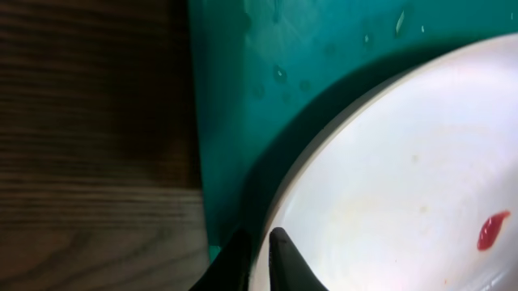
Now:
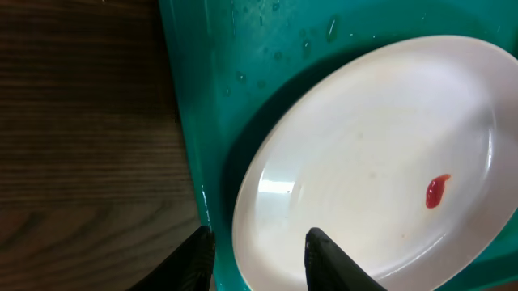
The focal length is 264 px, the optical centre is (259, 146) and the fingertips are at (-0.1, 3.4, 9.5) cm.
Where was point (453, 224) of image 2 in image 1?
[505, 269]
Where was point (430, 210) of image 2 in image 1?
[482, 253]
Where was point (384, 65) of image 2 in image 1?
[458, 71]
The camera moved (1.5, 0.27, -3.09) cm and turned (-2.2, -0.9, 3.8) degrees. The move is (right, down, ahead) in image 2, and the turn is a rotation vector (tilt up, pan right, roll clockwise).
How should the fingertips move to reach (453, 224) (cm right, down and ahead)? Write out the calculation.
In image 1: (505, 269)
Lens distortion: small
Without the rotation = (505, 269) rotated by (2.2, 0.9, -3.8) degrees = (516, 242)
Disparity in x = 516 − 453 = 63 px
Pixels from centre = 516 − 259 = 257 px
Depth = (focal length × move right − pixels from centre × move ahead) ÷ disparity = (264 × 1.5 − 257 × (-3.09)) ÷ 63 = (396 − (-794.13)) ÷ 63 = 1190.13 ÷ 63 = 18.9 cm
Right of the camera ≈ 14.1 cm
Down from the camera ≈ 5.7 cm
From the fingertips = (right, down, depth) − fingertips = (14.1, 5.7, 18.9) − (-0.1, 3.4, 9.5) = (14.2, 2.3, 9.4) cm
Would the fingertips close on that exact spot? no
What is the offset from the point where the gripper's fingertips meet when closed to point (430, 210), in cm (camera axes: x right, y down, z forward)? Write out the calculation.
In image 1: (482, 253)
Lens distortion: small
Without the rotation = (482, 253) rotated by (2.2, 0.9, -3.8) degrees = (492, 228)
Disparity in x = 492 − 430 = 62 px
Pixels from centre = 492 − 259 = 233 px
Depth = (focal length × move right − pixels from centre × move ahead) ÷ disparity = (264 × 1.5 − 233 × (-3.09)) ÷ 62 = (396 − (-719.97)) ÷ 62 = 1115.97 ÷ 62 = 18.0 cm
Right of the camera ≈ 11.8 cm
Down from the camera ≈ 4.5 cm
From the fingertips = (right, down, depth) − fingertips = (11.8, 4.5, 18.0) − (-0.1, 3.4, 9.5) = (11.9, 1.1, 8.5) cm
Would the fingertips close on that exact spot? no
